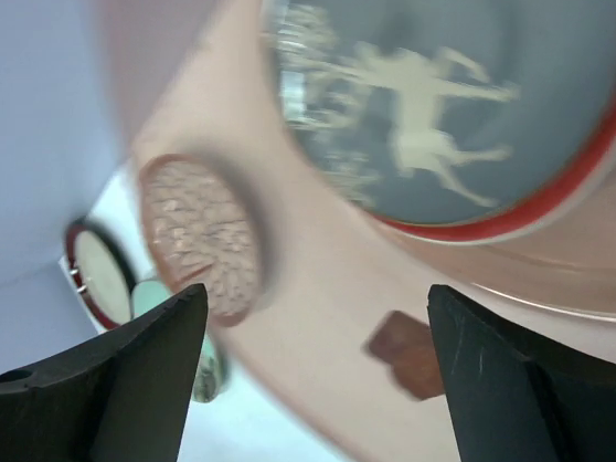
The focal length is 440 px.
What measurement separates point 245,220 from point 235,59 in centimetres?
15.8

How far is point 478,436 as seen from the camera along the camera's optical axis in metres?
0.102

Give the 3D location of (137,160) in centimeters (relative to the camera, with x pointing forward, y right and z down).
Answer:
(57.3, -22.4, -9.2)

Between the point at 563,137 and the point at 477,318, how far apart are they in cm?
19.5

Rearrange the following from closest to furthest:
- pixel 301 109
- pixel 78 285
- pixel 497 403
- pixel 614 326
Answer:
pixel 497 403 < pixel 614 326 < pixel 301 109 < pixel 78 285

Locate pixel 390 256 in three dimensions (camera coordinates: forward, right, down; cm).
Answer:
(36.9, 7.0, 2.2)

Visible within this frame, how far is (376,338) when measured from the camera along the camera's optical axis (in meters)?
0.303

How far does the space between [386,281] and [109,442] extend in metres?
0.318

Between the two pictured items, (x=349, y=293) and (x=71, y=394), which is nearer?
(x=71, y=394)

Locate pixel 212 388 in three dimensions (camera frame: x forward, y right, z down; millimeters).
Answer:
(636, -139, 229)

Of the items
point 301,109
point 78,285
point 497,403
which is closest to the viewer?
point 497,403

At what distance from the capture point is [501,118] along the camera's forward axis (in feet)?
0.887

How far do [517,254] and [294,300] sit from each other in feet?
0.789

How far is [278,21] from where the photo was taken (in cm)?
36.0

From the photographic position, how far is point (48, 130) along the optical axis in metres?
0.448

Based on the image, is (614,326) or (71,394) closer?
(71,394)

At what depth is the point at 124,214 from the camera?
0.647 m

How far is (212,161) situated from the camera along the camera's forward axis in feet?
1.558

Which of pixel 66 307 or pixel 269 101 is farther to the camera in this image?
pixel 66 307

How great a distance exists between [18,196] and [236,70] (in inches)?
13.56

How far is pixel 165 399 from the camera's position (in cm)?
10.8

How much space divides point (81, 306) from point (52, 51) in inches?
27.49

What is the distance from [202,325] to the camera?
144 mm
